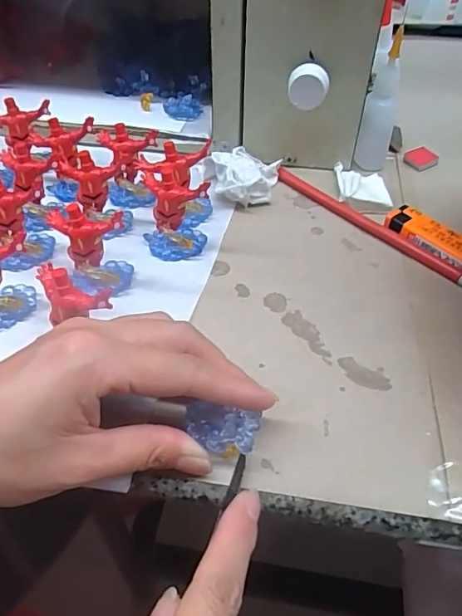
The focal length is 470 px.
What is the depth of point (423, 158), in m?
0.36
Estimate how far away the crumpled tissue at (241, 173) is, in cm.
33.3
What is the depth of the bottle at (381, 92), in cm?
32.8
